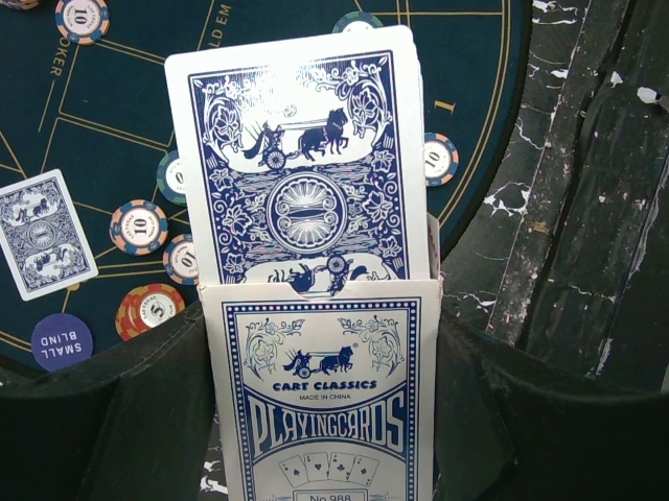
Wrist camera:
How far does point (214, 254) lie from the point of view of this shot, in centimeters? 11.2 centimeters
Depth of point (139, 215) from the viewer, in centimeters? 30.0 centimeters
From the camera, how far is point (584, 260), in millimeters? 335 millimeters
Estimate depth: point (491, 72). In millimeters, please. 318 millimeters
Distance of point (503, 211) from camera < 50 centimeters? yes
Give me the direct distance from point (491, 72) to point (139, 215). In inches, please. 11.5 inches
